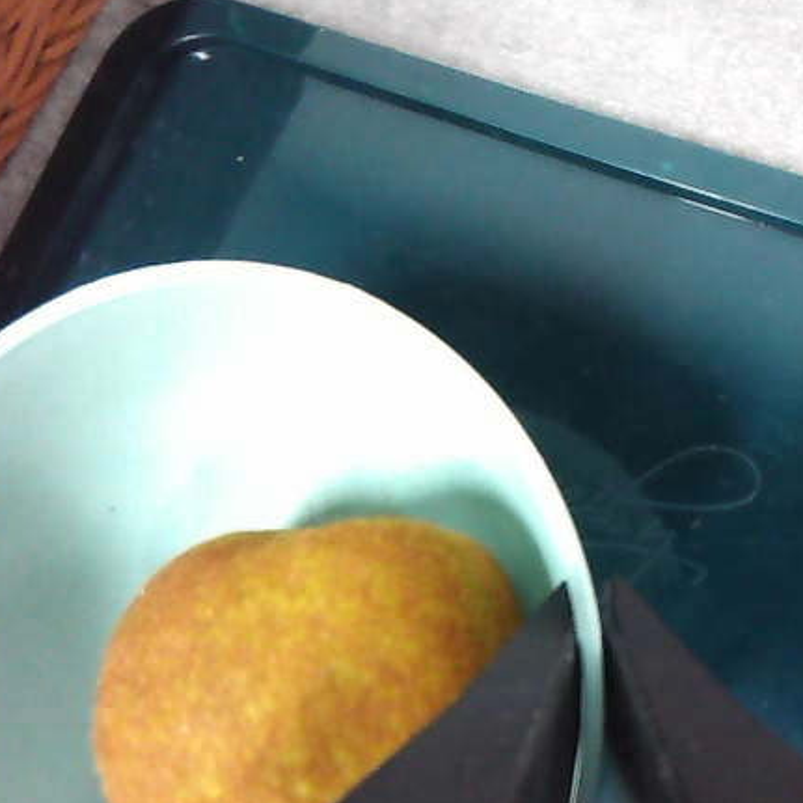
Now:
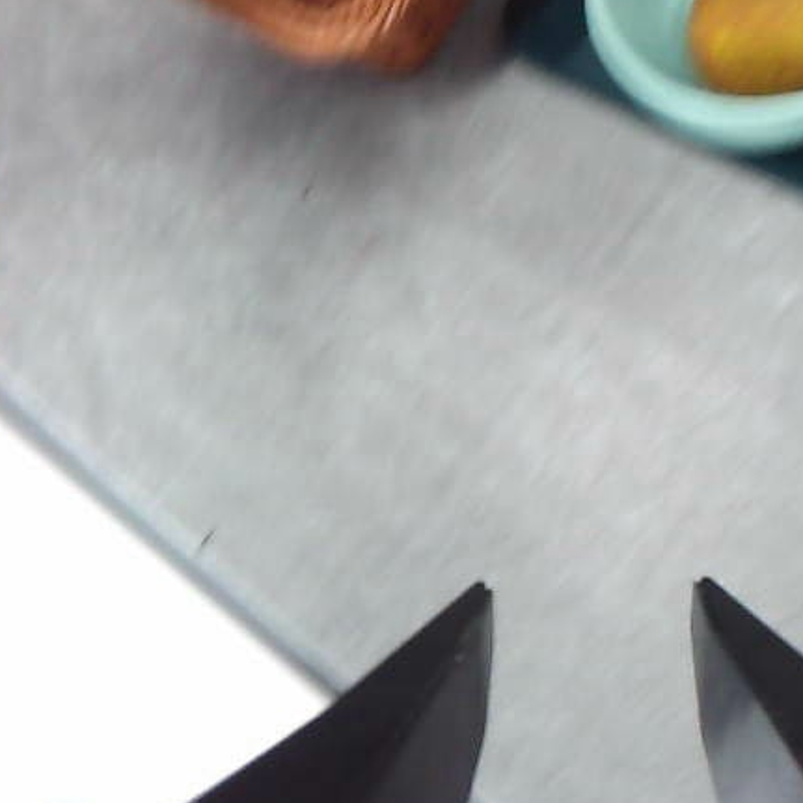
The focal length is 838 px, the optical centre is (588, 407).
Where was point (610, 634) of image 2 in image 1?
out of view
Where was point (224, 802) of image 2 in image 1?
on the gripper
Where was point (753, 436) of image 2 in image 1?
out of view
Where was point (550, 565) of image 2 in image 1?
out of view
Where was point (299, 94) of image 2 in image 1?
out of view
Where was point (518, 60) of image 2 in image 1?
out of view
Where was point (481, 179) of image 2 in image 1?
out of view
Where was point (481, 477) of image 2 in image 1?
out of view
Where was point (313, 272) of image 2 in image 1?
out of view
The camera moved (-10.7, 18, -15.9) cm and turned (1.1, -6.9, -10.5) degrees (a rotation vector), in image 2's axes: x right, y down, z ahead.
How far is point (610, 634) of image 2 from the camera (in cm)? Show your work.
In image 1: out of view, so can't triangulate
Depth ≈ 29.3 cm
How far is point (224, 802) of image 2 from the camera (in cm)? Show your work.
In image 1: it moves with the camera, so can't triangulate
Depth ≈ 7.1 cm
